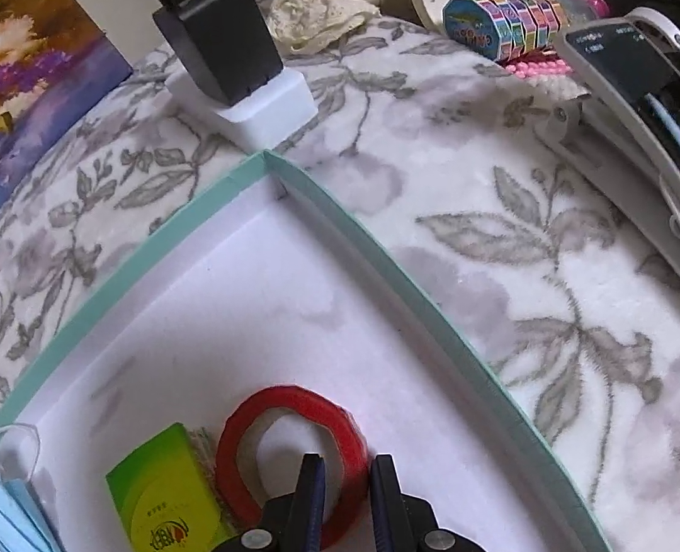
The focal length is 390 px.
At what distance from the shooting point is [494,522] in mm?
103

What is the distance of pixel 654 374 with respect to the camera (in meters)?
0.112

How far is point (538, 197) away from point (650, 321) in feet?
0.240

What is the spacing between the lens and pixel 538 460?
0.094 m

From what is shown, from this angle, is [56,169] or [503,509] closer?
[503,509]

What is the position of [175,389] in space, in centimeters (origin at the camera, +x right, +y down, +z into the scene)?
(-7.3, 4.7, 15.4)

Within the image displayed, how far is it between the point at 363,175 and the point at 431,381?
10.3cm

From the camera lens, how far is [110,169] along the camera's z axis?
0.825ft

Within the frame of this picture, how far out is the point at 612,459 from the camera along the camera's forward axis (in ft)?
0.338

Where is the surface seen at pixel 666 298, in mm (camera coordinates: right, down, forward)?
(140, 0, 124)

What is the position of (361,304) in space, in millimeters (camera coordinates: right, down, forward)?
(8, 11, 150)

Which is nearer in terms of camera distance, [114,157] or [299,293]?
[299,293]

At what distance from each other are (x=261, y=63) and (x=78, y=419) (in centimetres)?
21.0

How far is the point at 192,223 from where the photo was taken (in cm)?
16.6

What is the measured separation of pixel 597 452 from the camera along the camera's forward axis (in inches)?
4.17

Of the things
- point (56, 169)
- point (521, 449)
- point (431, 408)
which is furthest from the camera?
point (56, 169)

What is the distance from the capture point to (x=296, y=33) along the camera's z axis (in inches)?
9.04

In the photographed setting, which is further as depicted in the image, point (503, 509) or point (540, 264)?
point (540, 264)

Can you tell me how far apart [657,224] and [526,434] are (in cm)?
12.1

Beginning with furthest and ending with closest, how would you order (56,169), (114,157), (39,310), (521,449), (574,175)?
1. (56,169)
2. (114,157)
3. (39,310)
4. (574,175)
5. (521,449)

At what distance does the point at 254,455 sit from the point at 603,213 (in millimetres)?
184

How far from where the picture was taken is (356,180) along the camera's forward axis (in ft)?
0.601

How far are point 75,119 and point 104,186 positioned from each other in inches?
7.05
